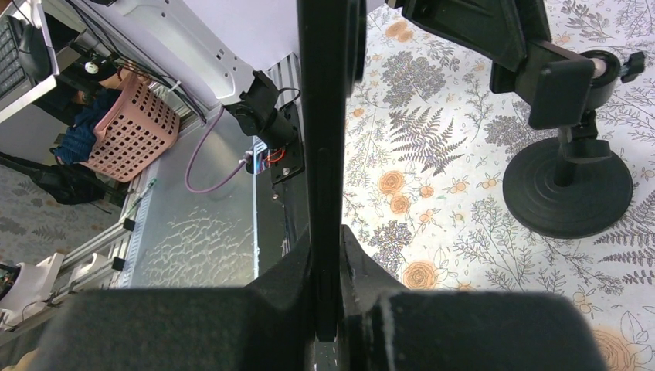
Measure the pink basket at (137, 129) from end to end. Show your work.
Physical size ≈ 26.3 cm
Edge pixels: (110, 177), (157, 96)
Size in pixels = √((157 − 110)² + (177 − 96)²) = 94 px
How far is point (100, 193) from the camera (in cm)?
220.5
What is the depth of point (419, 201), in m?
0.45
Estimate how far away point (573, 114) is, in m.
0.20
